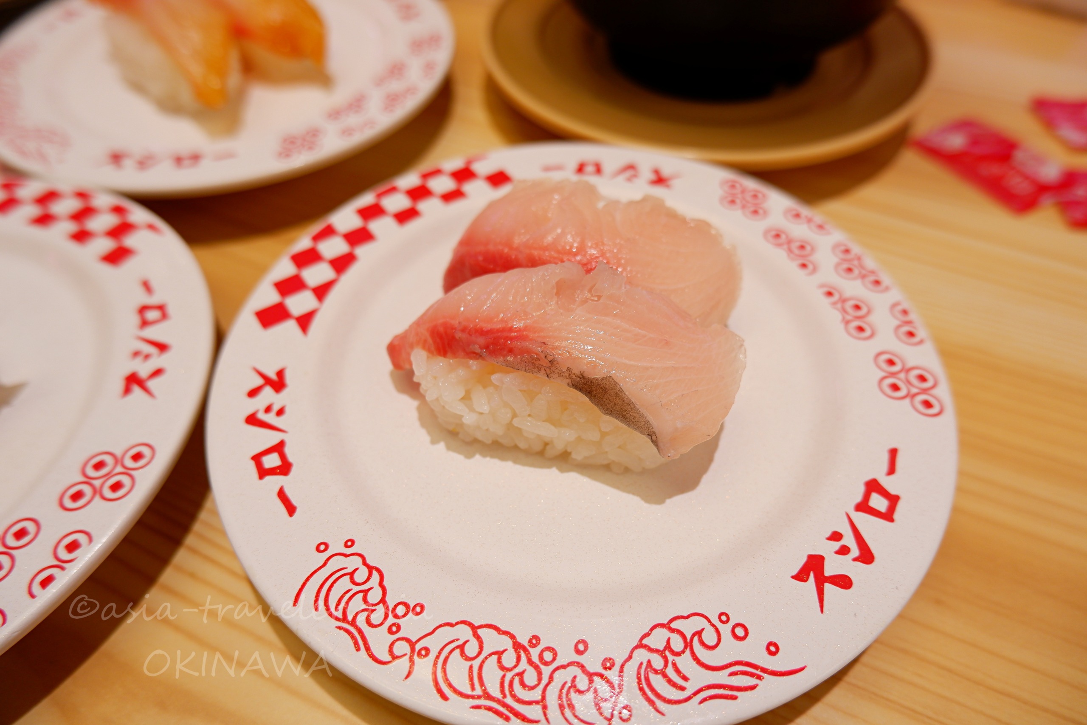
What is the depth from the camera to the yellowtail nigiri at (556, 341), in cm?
13.4
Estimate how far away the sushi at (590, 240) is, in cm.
15.2
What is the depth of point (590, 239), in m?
0.138
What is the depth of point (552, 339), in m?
0.120
